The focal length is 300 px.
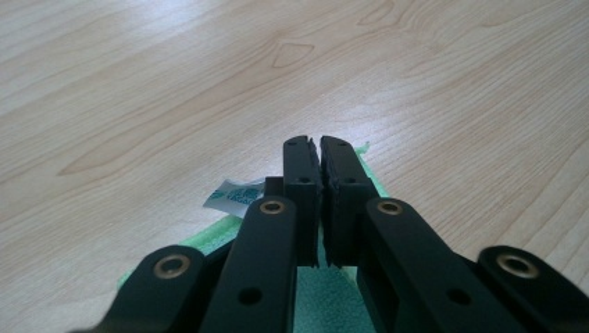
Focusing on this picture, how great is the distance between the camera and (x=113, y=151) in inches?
6.04

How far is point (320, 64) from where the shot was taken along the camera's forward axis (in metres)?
0.186

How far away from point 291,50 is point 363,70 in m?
0.047

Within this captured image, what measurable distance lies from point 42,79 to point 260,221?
17.1 cm

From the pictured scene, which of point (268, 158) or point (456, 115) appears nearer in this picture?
point (268, 158)

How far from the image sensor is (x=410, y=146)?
0.171 m

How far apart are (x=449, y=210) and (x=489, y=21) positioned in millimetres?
151

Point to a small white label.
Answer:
[231, 192]

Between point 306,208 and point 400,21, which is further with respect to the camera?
point 400,21

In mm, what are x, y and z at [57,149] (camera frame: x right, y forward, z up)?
(-120, 151, 9)

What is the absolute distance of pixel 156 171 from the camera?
0.498ft

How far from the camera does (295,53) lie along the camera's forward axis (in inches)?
7.38

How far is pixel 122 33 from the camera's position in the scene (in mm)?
180

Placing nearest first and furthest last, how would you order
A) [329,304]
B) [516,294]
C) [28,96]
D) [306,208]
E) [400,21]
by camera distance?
[516,294]
[306,208]
[329,304]
[28,96]
[400,21]

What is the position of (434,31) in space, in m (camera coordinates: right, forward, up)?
(0.096, 0.206, 0.093)

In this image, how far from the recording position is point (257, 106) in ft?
0.562

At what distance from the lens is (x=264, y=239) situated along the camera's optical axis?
6.6 cm
